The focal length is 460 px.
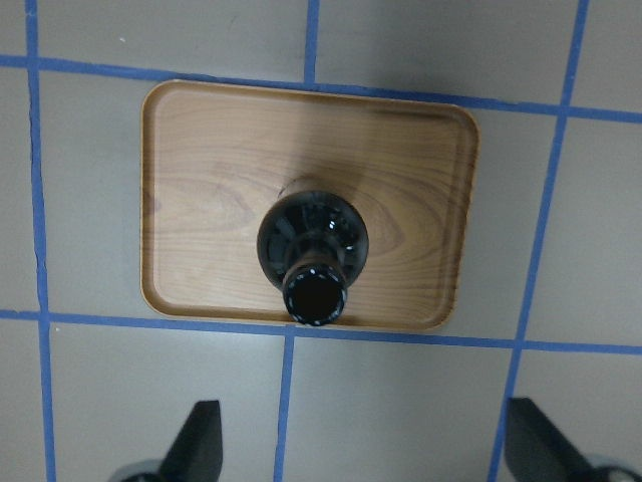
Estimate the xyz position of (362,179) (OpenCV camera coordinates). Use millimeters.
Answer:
(35, -58, 442)

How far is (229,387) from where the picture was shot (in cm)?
48.5

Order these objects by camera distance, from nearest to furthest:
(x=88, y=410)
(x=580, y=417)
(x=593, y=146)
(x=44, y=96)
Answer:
(x=44, y=96) → (x=593, y=146) → (x=88, y=410) → (x=580, y=417)

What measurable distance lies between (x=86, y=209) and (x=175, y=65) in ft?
0.516

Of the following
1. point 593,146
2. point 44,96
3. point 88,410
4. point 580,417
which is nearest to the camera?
point 44,96

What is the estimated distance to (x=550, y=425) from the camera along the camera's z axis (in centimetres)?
12.7

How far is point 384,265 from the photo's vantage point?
1.515 feet

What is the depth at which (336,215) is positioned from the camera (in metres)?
0.290

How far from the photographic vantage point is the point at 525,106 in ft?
1.436

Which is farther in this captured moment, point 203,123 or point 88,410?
point 88,410

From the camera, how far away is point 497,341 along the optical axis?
1.608 ft

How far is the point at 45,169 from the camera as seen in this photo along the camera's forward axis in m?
0.426

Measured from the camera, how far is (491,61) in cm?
42.7

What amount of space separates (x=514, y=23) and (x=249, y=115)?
0.837ft

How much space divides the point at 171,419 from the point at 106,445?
7.6 centimetres

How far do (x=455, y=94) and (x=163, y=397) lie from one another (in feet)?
1.378

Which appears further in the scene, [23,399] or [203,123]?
[23,399]

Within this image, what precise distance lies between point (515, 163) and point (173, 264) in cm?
34.5

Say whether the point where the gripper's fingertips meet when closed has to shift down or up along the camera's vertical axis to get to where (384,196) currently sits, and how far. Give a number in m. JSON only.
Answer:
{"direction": "up", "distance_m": 0.101}

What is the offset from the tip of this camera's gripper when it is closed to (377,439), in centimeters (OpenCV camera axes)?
(4.5, 16.0, 34.8)

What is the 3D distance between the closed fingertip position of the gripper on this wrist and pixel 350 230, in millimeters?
148

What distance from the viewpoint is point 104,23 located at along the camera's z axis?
402mm

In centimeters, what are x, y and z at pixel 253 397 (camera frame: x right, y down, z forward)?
(-7.6, 16.5, 48.9)

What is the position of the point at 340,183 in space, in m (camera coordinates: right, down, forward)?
(0.014, -0.054, 0.442)

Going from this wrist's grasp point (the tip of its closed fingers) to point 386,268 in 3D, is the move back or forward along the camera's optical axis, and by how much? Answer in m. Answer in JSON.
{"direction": "forward", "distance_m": 0.302}

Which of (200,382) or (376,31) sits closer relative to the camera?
(376,31)

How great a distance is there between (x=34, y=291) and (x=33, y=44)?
0.748ft
